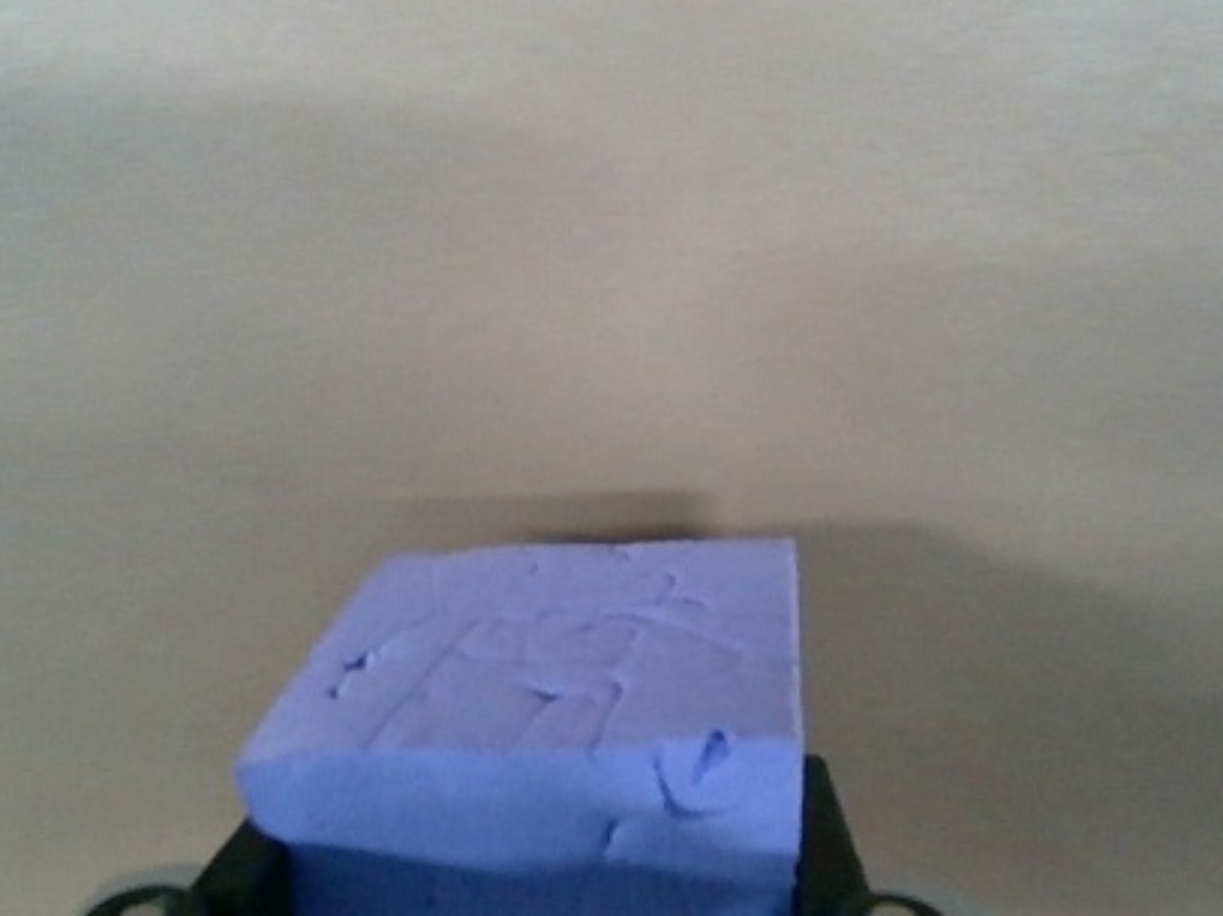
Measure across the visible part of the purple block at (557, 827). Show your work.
Actual size ≈ 5.9 cm
Opposite edges: (270, 834), (799, 822)
Size in pixels = √((799 - 270)² + (834 - 822)²) = 529 px
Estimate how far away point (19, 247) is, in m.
0.20
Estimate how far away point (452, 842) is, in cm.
12.0
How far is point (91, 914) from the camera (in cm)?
11.4
